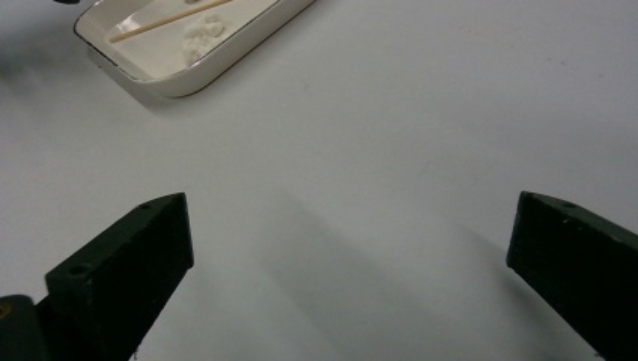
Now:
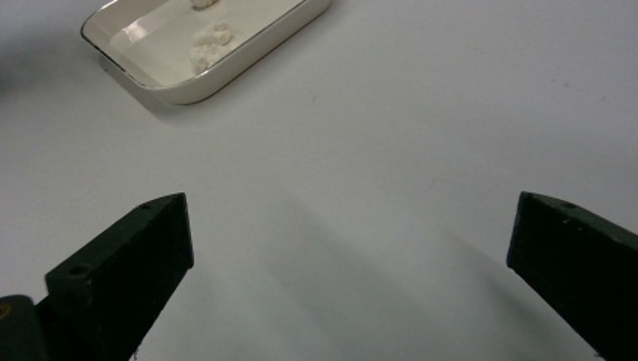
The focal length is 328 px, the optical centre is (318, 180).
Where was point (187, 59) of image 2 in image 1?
[179, 51]
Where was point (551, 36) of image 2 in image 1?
[548, 15]
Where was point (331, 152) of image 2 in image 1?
[324, 140]
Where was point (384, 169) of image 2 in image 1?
[377, 155]
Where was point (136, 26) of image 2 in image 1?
[130, 21]
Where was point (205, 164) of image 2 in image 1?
[198, 156]
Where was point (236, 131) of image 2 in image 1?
[229, 122]
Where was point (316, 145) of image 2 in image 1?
[309, 133]
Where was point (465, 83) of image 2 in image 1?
[459, 66]
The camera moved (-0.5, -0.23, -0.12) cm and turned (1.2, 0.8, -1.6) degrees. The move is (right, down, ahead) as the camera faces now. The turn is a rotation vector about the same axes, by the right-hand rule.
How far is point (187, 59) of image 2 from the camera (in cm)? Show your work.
In image 1: (179, 51)
Lens distortion: small
With the camera's turn undone = (179, 51) rotated by (-1.2, -0.8, 1.6) degrees = (178, 54)
Parallax in x = 178 - 187 = -9 px, too small to triangulate
Depth by eye ≈ 21.3 cm
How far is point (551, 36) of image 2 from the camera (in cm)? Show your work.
In image 1: (548, 15)
Lens distortion: small
With the camera's turn undone = (548, 15) rotated by (-1.2, -0.8, 1.6) degrees = (543, 31)
Parallax in x = 543 - 551 = -8 px, too small to triangulate
Depth by eye ≈ 16.4 cm
